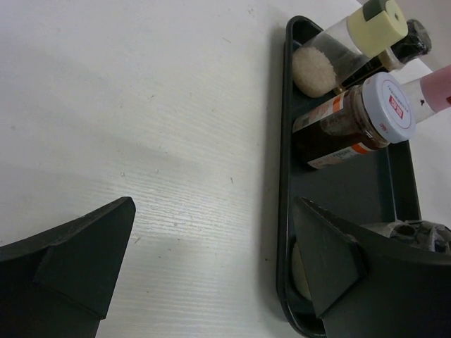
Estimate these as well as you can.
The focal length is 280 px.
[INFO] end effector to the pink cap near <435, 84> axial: 201 millimeters.
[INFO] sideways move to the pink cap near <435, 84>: Right 257 millimeters.
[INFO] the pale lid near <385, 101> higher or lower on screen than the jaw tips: Higher.
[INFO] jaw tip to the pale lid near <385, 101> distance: 169 millimeters.
